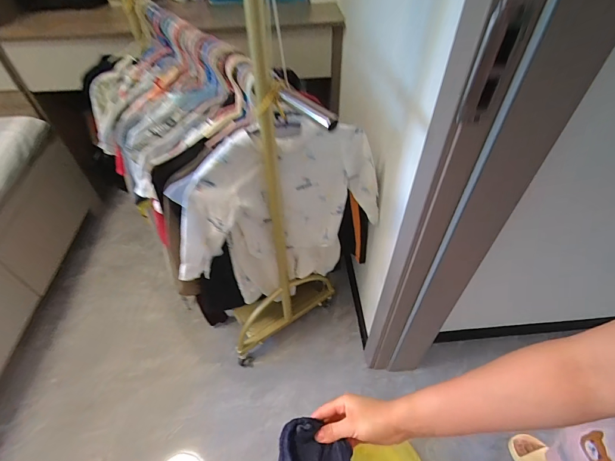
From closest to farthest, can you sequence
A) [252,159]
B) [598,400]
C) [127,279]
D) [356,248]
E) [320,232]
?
1. [598,400]
2. [252,159]
3. [320,232]
4. [356,248]
5. [127,279]

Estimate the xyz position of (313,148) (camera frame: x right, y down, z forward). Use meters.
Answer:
(0.011, -0.167, 0.675)

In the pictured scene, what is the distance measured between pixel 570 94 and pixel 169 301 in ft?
4.00

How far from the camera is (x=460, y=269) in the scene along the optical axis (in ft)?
2.20

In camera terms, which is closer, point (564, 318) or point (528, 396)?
point (528, 396)

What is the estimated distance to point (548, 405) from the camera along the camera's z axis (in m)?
0.34

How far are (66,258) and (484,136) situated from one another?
151.5cm

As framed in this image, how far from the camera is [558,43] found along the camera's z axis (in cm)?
34.7

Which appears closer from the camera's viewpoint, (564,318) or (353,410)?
(353,410)

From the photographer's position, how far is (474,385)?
380 millimetres

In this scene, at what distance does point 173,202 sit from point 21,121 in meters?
0.84

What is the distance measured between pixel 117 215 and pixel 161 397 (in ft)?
2.67

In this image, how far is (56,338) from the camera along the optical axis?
1.09 metres

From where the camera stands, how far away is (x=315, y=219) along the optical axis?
2.663 feet

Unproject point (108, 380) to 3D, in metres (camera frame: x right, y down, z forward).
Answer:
(-0.601, 0.453, 1.010)

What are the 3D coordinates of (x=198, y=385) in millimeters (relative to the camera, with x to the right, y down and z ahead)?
(-330, 469, 1013)

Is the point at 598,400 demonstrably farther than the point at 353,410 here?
No

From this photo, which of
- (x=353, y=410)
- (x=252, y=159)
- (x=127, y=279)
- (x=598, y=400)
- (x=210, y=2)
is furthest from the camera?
(x=127, y=279)

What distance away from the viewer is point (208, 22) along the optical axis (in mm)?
1104

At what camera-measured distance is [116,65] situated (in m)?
0.93

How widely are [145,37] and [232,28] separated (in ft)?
0.82

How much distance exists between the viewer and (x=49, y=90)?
110.8 cm

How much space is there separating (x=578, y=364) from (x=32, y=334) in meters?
1.43
